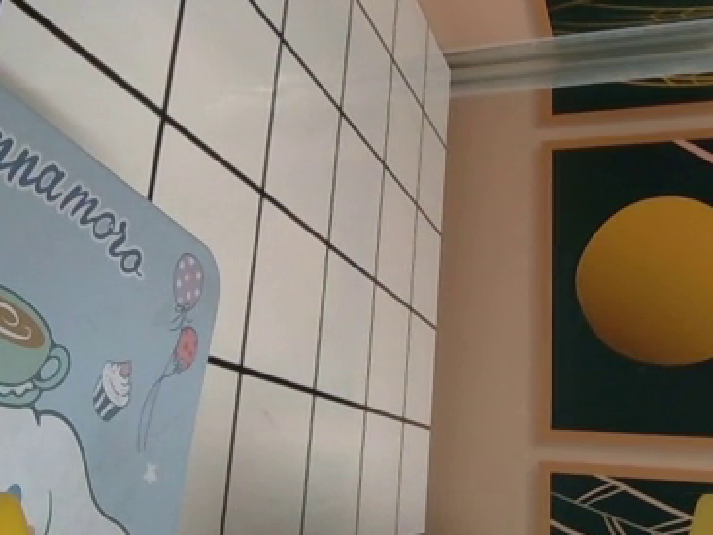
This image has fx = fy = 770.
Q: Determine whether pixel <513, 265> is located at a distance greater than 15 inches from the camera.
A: Yes
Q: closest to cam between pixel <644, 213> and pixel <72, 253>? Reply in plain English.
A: Comparing pixel <644, 213> and pixel <72, 253>, the smaller distance from the camera belongs to pixel <72, 253>.
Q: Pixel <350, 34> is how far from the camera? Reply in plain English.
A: In this image, the depth of pixel <350, 34> is roughly 22.6 inches.
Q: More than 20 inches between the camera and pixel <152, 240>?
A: No
